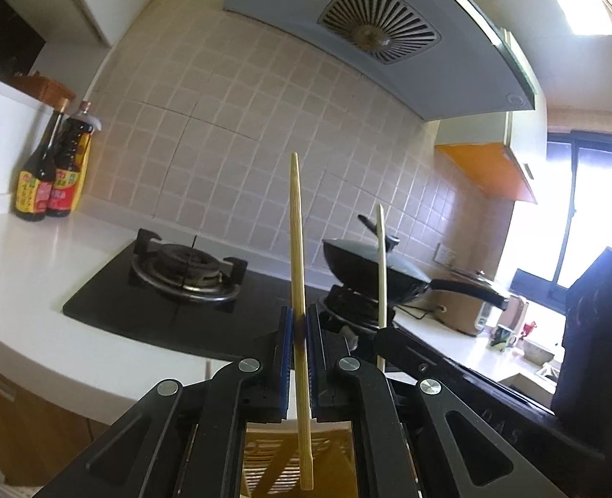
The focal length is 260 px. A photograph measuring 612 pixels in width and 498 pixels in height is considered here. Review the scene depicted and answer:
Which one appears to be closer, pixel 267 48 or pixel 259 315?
pixel 259 315

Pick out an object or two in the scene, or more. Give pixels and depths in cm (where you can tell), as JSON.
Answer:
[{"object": "tan wooden chopstick", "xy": [296, 239]}, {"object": "woven utensil basket", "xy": [334, 473], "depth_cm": 16.2}, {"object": "range hood", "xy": [376, 36], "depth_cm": 52.1}, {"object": "rice cooker", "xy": [461, 304], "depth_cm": 91.1}]

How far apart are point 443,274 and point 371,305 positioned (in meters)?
0.717

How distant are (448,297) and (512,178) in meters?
0.601

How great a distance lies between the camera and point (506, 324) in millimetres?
919

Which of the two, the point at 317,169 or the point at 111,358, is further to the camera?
the point at 317,169

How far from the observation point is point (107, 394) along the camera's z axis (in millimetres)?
143

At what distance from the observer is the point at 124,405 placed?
14.9 cm

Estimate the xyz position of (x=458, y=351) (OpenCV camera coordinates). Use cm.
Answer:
(45.0, 29.9, 63.1)

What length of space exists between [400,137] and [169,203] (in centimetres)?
83.3

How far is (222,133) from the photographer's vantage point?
0.665 metres

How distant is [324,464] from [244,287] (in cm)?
41.0

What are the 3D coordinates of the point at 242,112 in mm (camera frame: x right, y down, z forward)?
(-184, -399, 671)

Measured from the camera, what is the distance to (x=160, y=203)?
0.646 meters

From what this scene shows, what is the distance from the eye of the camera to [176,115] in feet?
1.972

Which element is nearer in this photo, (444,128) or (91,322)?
(91,322)

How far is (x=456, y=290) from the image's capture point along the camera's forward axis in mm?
430

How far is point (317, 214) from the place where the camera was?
2.733ft
